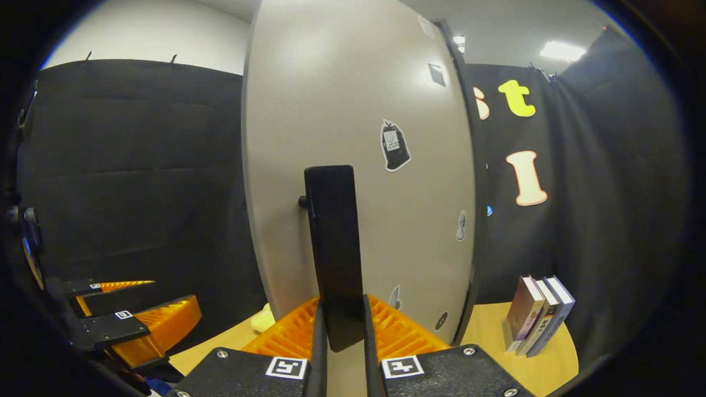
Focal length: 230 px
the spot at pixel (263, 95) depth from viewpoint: 12 cm
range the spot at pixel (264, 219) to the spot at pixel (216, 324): 118 cm
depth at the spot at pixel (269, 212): 12 cm
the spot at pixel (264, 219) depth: 12 cm
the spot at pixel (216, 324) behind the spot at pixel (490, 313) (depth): 24 cm
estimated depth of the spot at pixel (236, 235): 86 cm
